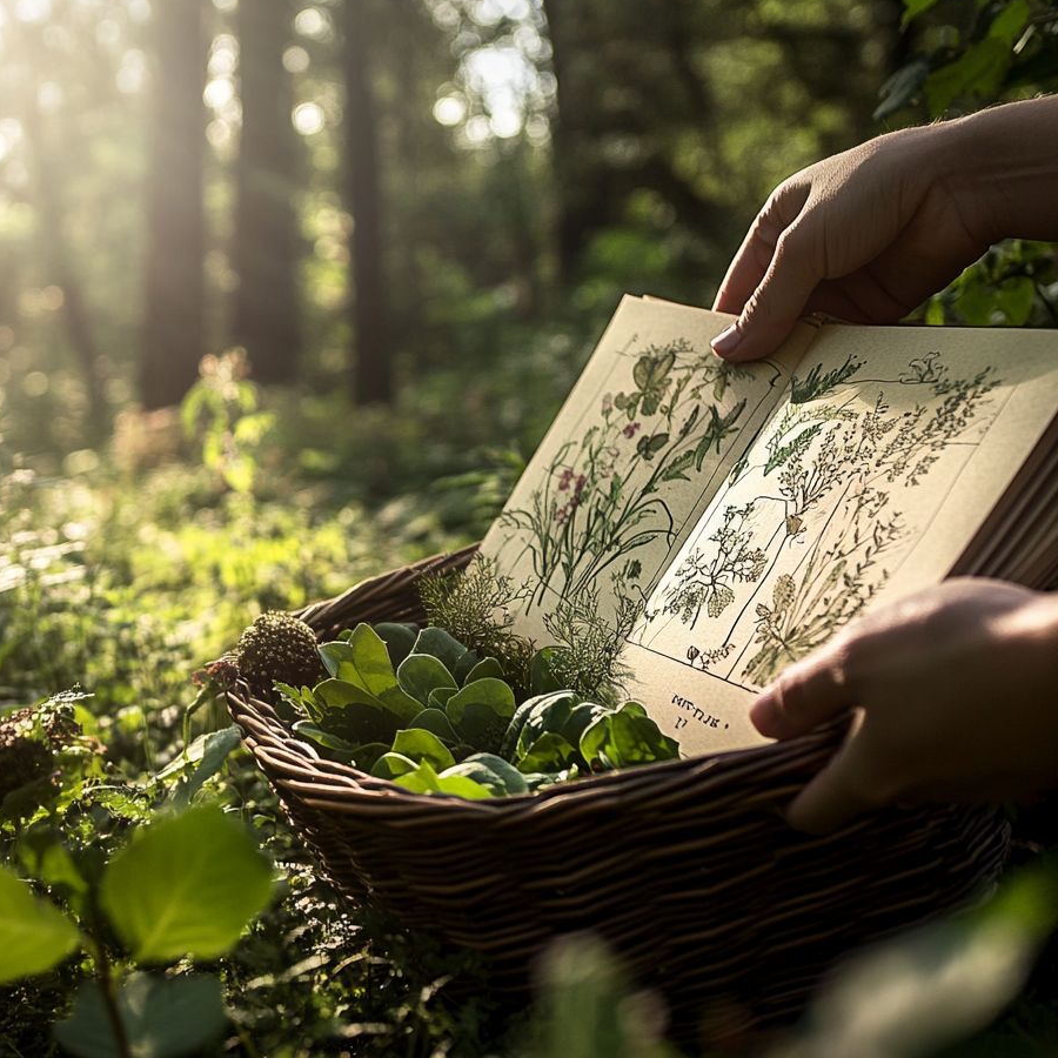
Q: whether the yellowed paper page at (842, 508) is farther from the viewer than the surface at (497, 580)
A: No
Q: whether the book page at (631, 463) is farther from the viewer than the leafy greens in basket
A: Yes
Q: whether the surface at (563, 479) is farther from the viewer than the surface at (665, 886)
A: Yes
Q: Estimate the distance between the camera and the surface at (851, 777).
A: Somewhere near 0.519 meters.
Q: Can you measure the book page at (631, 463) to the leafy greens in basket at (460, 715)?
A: Around 0.225 meters.
